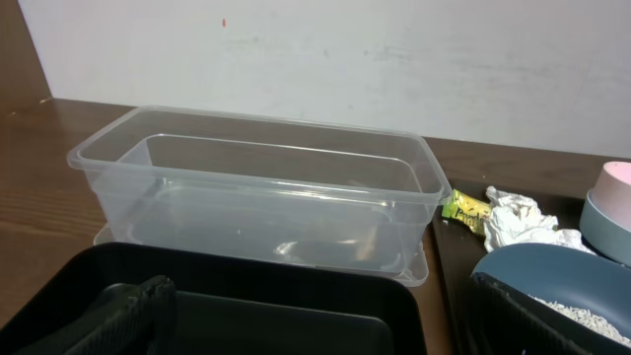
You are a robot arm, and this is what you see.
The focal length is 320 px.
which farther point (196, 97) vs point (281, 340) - Point (196, 97).
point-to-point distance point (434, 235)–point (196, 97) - 19.2 inches.
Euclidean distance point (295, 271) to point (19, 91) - 25.9 inches.
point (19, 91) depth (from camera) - 22.7 inches.
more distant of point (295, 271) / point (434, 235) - Point (434, 235).
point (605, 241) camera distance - 13.8 inches.
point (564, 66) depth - 21.3 inches.
